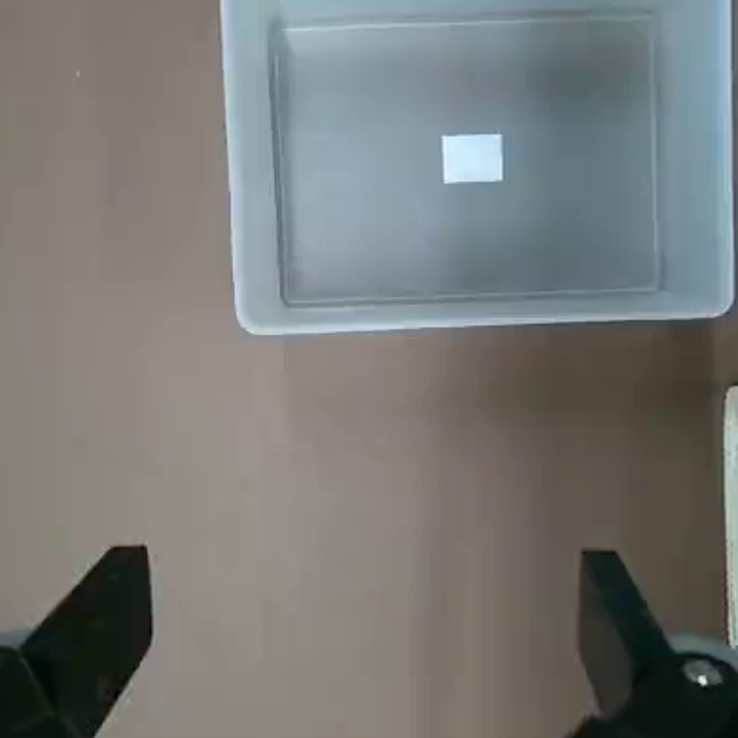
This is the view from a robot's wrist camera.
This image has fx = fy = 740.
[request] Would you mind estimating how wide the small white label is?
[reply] Roughly 0.05 m.
